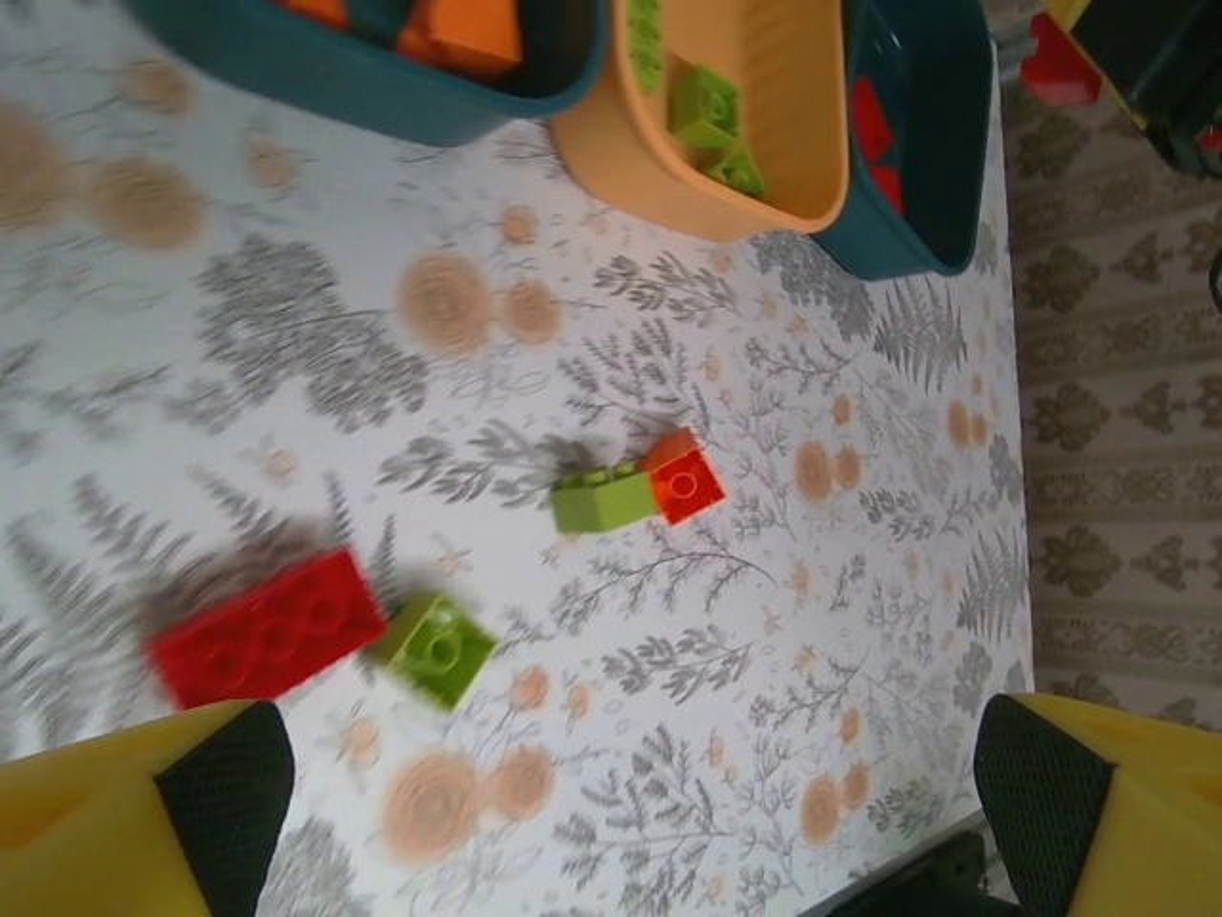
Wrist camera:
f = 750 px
If a box is put right beside the red lego at x=260, y=640 on its left-hand side in the picture, is it horizontally closer to the orange lego at x=468, y=37 than the red lego at x=260, y=640 is?
Answer: no
If the image were rotated 90 degrees counterclockwise, would the red lego at x=260, y=640 be below or above the orange lego at x=468, y=37?
Answer: below
